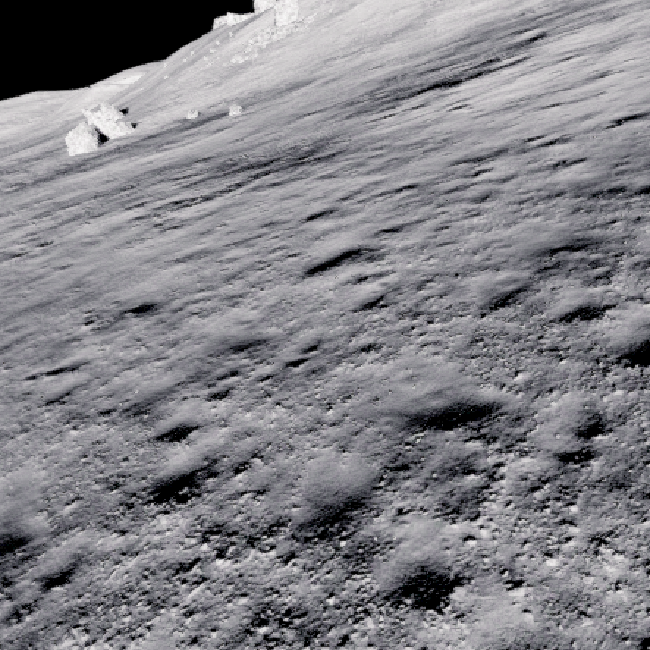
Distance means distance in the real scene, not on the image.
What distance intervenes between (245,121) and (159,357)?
87.3ft

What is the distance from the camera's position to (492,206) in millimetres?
9669

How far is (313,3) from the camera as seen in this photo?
2213 inches

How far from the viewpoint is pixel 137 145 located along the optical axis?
37269 mm

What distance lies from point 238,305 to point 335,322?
2.55 m

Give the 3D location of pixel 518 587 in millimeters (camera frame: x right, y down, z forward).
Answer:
(1547, 2080, 3703)

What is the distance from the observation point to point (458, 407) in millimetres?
5451

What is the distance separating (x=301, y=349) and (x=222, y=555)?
10.9ft

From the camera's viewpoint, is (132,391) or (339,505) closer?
(339,505)

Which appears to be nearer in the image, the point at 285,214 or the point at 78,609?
the point at 78,609

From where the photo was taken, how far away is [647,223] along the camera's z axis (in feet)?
23.9

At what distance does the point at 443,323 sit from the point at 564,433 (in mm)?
2564

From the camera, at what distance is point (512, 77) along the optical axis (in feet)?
60.8

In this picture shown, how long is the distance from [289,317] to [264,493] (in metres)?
3.74

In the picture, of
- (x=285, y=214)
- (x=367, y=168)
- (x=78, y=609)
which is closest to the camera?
(x=78, y=609)

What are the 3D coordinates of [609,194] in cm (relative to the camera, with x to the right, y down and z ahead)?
(543, -250, 851)

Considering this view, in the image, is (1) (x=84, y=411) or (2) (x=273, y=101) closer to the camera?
(1) (x=84, y=411)

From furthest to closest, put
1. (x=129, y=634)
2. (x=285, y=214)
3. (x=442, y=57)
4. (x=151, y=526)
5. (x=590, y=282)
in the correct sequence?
(x=442, y=57) > (x=285, y=214) > (x=590, y=282) > (x=151, y=526) > (x=129, y=634)

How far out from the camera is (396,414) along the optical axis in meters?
5.69

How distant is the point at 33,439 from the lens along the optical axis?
7.90 m

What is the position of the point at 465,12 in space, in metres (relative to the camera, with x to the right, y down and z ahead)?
(11.96, -26.46, 38.06)

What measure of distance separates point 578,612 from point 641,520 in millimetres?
969

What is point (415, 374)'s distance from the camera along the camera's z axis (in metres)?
6.16
